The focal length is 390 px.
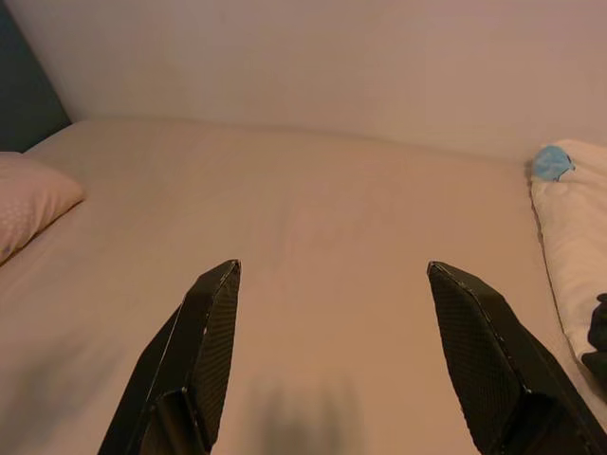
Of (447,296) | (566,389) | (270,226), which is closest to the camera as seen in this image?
(566,389)

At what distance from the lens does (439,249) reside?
604 millimetres

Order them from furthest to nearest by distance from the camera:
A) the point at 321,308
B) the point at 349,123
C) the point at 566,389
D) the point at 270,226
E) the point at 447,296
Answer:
the point at 349,123, the point at 270,226, the point at 321,308, the point at 447,296, the point at 566,389

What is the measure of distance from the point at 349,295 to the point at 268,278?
0.121m

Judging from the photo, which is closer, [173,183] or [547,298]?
[547,298]

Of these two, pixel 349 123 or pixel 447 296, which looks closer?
pixel 447 296

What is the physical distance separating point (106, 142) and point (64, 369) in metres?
0.611

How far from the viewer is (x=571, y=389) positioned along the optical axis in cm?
6.8

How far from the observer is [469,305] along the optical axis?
87 millimetres

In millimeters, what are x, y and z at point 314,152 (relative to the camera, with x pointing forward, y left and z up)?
(832, -23, 154)

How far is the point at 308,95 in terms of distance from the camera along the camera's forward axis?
0.842 meters

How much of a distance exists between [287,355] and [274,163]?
0.446m

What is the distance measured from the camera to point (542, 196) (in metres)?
0.675

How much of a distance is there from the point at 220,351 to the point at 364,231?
57.1cm

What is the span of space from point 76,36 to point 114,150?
283 millimetres

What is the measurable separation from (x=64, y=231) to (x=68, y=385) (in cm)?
34.6

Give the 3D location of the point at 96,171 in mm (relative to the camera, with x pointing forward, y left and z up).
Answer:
(856, 457, 117)

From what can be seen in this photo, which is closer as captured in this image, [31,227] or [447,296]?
[447,296]

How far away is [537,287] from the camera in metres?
0.547

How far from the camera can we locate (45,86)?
39.43 inches

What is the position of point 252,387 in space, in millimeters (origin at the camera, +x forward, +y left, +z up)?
(444, 58, -186)

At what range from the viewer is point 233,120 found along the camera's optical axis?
940 mm

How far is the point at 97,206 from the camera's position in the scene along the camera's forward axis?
30.36 inches
